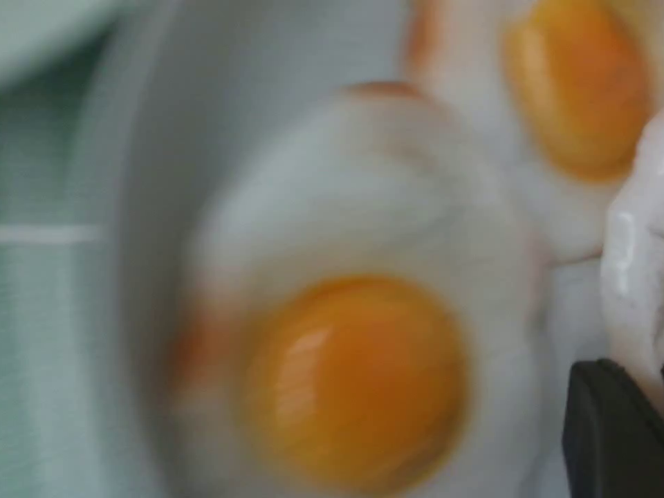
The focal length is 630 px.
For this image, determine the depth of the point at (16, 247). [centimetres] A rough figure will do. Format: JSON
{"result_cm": 11}
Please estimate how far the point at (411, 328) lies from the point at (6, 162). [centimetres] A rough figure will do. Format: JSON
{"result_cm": 7}
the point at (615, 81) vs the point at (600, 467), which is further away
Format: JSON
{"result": "point at (615, 81)"}
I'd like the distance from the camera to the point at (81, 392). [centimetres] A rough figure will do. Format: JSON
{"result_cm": 11}
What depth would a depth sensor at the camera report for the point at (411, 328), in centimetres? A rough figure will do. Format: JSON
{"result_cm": 11}
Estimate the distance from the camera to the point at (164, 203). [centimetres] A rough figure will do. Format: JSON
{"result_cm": 10}
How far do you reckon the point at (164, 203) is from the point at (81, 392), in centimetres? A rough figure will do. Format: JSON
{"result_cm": 4}
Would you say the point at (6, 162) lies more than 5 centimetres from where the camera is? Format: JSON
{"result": true}
